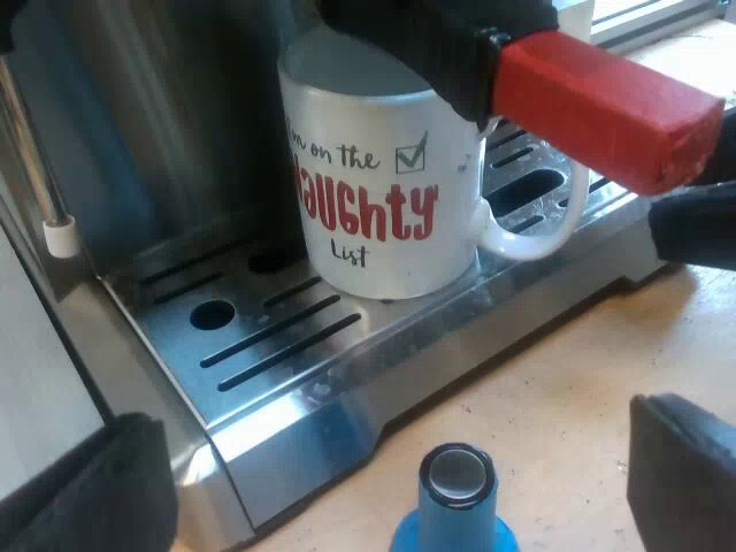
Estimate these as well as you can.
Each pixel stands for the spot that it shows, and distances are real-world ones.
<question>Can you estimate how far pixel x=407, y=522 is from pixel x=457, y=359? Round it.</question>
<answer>~3 inches</answer>
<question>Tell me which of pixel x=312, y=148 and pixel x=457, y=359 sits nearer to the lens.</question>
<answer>Pixel x=312, y=148</answer>
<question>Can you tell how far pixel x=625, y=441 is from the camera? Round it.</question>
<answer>~12 inches</answer>
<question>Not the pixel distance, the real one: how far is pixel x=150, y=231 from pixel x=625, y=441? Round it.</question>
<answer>~9 inches</answer>
